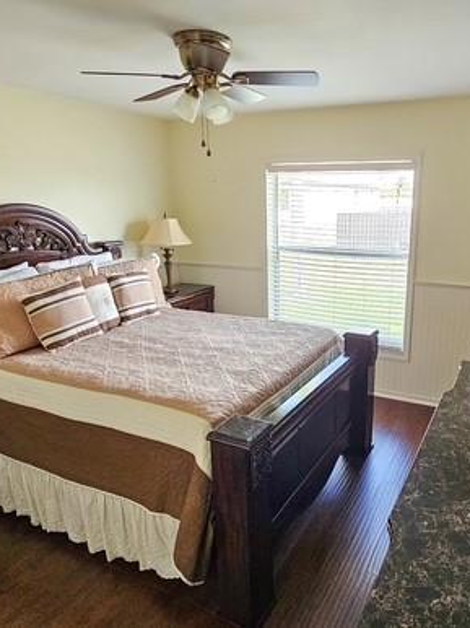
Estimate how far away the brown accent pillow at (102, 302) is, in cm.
293.2
